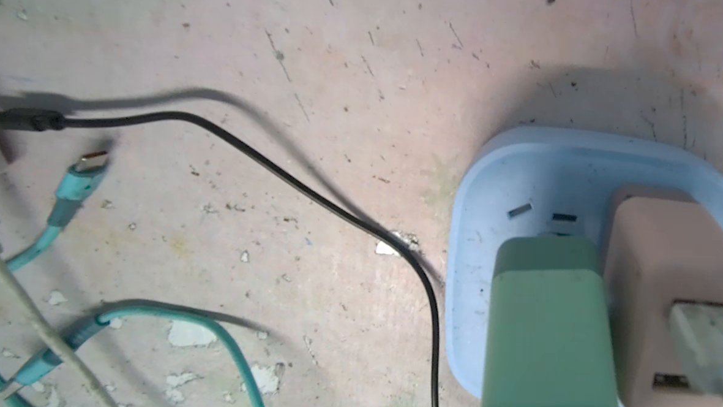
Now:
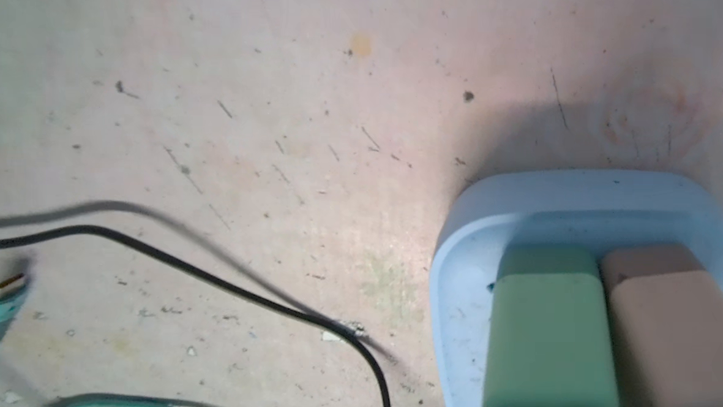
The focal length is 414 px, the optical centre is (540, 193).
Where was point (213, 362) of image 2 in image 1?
[263, 270]
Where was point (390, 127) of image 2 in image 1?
[475, 25]
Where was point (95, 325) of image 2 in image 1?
[158, 219]
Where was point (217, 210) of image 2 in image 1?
[301, 100]
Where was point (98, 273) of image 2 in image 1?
[174, 160]
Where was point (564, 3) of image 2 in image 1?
out of view
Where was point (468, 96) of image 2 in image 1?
out of view
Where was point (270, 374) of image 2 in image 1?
[316, 289]
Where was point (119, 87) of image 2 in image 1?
out of view
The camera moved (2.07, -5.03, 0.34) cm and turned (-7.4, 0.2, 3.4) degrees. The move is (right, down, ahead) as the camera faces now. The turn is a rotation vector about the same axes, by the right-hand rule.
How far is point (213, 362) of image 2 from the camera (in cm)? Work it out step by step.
Same point in image 1: (263, 270)
Lens distortion: small, but non-square pixels can throw off triangulation
Estimated depth ~ 17.0 cm
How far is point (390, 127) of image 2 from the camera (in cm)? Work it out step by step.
Same point in image 1: (475, 25)
Lens distortion: small, but non-square pixels can throw off triangulation
Estimated depth ~ 13.0 cm
